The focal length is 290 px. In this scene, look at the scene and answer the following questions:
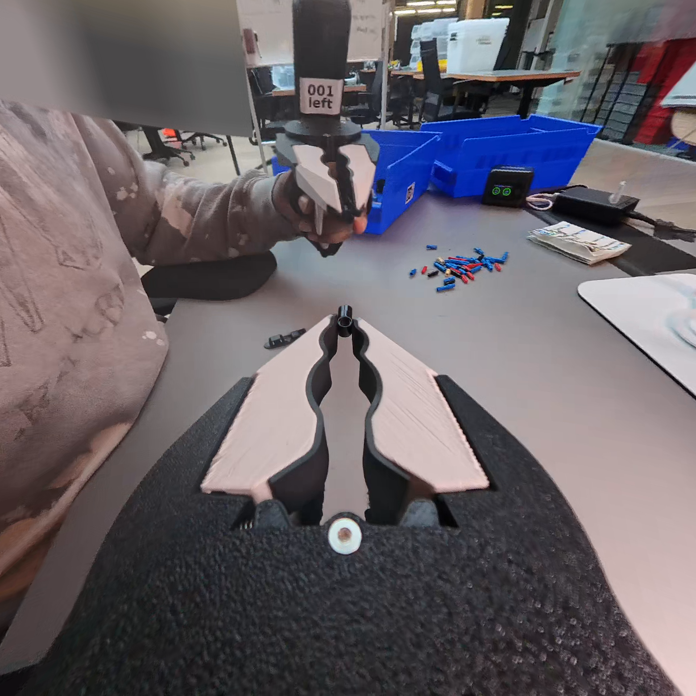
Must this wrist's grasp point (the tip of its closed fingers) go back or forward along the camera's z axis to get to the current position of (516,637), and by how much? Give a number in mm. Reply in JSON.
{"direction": "back", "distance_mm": 112}

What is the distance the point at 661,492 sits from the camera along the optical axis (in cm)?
19.0

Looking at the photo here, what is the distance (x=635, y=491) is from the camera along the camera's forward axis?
191mm

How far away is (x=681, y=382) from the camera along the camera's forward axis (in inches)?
9.75

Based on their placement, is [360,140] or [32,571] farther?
[360,140]

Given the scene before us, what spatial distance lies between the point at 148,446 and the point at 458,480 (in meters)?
0.25

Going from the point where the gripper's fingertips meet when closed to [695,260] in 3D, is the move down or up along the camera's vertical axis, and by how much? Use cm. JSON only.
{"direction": "up", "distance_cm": 10.3}

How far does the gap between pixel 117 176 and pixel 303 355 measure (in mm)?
374

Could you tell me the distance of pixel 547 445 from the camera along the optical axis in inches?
8.52

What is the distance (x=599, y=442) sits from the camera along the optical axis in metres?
0.22

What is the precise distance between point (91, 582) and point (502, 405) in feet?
0.85

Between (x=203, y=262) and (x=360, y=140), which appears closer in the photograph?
(x=360, y=140)

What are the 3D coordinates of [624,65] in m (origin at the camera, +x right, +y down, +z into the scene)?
(3.481, -3.568, 3.683)

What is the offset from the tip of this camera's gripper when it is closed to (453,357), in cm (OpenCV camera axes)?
(10.3, 2.3, 13.2)

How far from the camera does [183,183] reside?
38.6 cm

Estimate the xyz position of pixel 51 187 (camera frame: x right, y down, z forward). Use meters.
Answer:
(-0.216, -0.117, 0.213)

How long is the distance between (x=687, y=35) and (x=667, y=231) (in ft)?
16.39

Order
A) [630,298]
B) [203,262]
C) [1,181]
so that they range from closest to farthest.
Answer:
[1,181], [630,298], [203,262]

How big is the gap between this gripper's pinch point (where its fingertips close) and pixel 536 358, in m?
0.22

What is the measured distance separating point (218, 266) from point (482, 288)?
359 millimetres

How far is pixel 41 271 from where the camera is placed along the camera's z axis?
0.633 feet

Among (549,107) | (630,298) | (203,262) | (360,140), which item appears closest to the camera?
(360,140)

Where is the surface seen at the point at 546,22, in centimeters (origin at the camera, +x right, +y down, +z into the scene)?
(295.8, -484.6, 434.5)

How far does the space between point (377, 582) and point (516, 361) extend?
0.28 m

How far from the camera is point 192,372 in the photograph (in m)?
0.29

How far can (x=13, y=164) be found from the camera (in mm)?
189

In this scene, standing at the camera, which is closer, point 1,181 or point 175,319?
point 1,181
